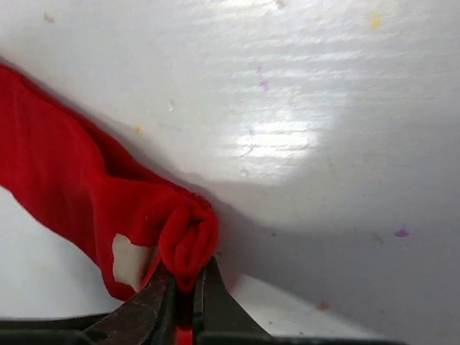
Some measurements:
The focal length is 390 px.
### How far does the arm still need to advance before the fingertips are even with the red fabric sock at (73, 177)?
About 43 mm.

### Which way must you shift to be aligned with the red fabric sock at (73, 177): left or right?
Left.

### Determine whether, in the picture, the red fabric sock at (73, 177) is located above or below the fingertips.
Above.

